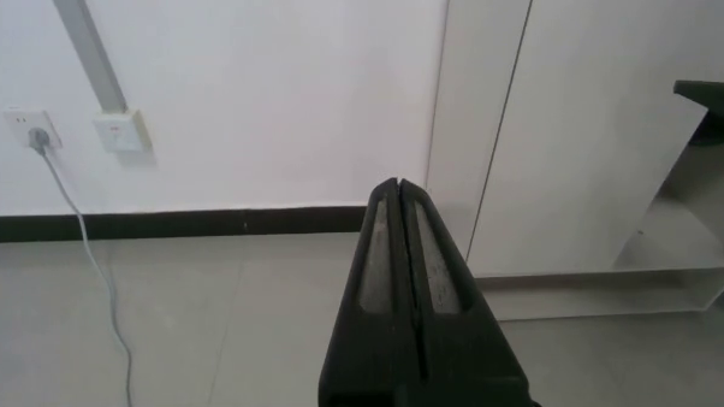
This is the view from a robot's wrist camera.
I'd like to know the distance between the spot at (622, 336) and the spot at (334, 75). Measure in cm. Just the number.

82

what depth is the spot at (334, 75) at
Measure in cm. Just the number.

76

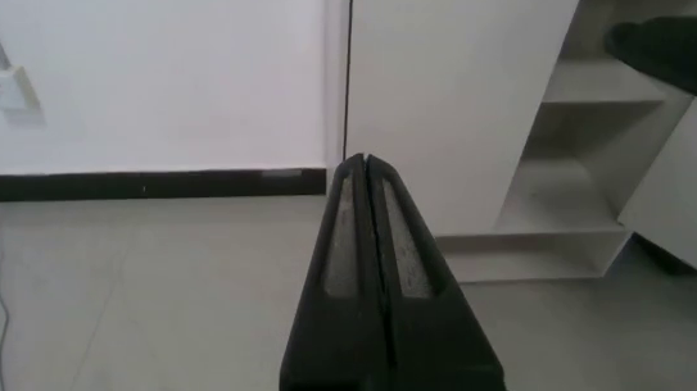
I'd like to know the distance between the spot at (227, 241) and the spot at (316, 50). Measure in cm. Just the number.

45

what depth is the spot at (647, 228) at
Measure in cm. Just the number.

78

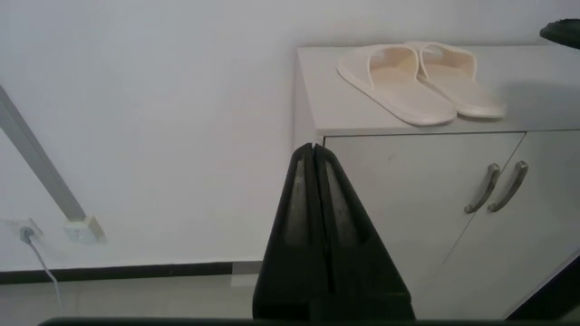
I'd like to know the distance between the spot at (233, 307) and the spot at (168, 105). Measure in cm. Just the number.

73

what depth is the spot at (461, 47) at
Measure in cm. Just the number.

65

